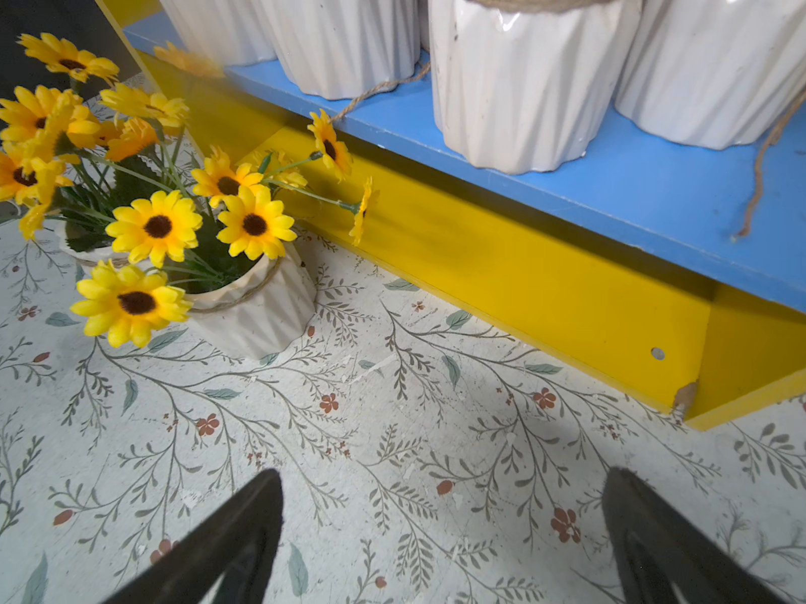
1. What is the fingertip distance to the blue board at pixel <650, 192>?
approximately 16.1 cm
2. Tell me the along-axis distance from the gripper's tips to the sunflower pot at pixel <347, 45>.
approximately 16.7 cm
3. Give me the side offset to the sunflower pot at pixel <347, 45>, measured from the fingertips.
left: 6.0 cm
